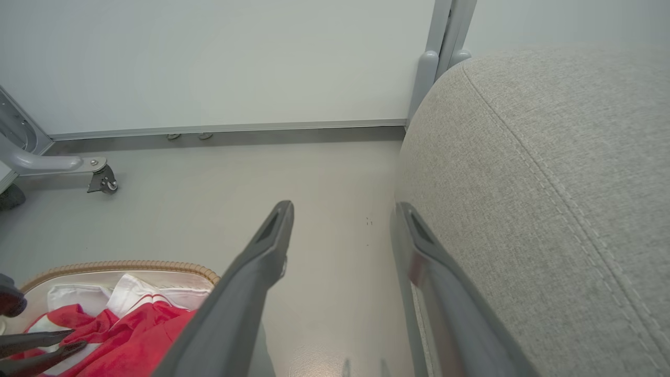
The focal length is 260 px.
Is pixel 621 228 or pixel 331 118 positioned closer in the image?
pixel 621 228

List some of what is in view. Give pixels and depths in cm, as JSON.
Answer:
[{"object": "caster leg", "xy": [101, 181], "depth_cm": 56.6}, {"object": "metal post", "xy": [444, 31], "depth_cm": 50.3}, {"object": "basket", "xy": [121, 265], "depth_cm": 32.2}, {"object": "seat", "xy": [550, 183], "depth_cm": 16.0}]

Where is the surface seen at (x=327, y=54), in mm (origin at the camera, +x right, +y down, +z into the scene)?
(-13, -271, 522)

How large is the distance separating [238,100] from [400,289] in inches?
20.67

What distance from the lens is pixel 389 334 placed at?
0.39 metres

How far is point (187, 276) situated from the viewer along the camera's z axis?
0.32 m

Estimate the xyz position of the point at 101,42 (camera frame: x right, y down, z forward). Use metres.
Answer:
(-0.460, -0.286, 0.484)

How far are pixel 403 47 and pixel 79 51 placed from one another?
65.9 centimetres

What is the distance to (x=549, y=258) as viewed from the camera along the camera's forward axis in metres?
0.14

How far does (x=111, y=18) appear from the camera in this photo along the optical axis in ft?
1.50

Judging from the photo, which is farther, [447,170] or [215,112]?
[215,112]

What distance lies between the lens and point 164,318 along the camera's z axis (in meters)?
0.30

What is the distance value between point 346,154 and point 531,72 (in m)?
0.46

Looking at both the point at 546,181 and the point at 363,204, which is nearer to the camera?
the point at 546,181

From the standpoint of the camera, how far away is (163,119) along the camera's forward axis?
618 mm

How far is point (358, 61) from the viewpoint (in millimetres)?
535

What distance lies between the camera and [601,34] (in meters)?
0.49

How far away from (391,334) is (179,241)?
0.43m
